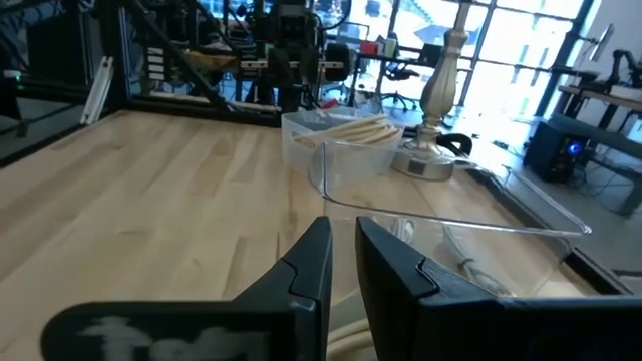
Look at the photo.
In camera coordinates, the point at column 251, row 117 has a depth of 28.3 in.
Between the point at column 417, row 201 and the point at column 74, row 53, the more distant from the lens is the point at column 74, row 53.
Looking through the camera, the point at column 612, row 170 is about 116.7 in away.
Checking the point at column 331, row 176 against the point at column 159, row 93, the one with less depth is the point at column 331, row 176.
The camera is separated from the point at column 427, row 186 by 22.1 in.
